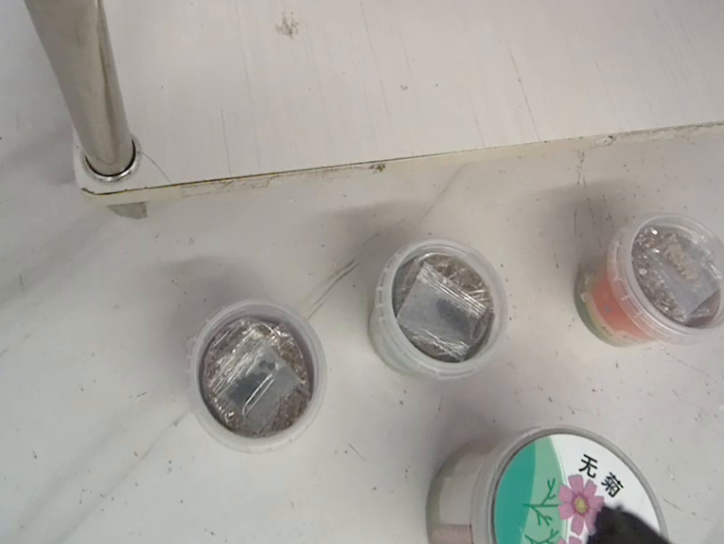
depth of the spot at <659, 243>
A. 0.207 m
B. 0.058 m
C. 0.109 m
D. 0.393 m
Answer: D
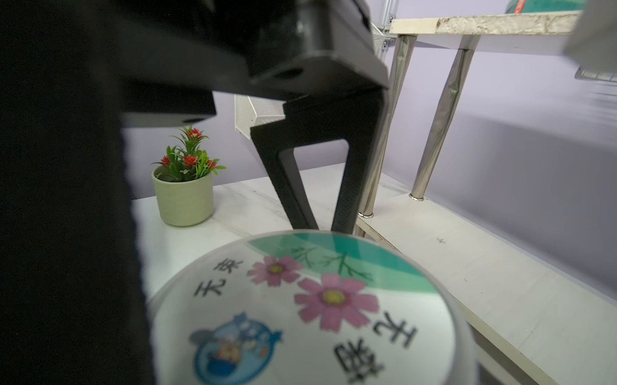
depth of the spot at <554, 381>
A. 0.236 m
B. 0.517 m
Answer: A
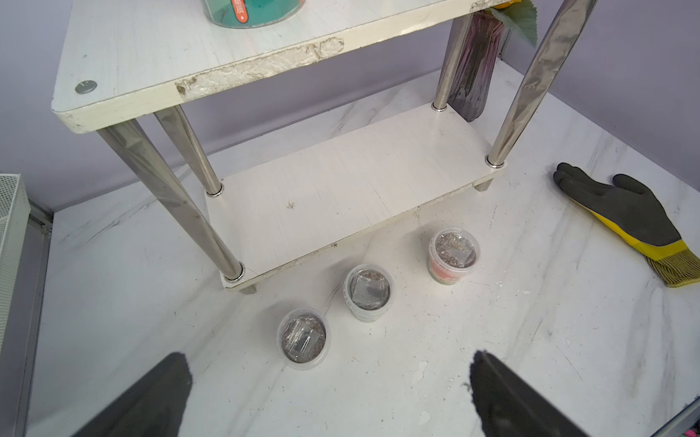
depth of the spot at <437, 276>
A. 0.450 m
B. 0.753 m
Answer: A
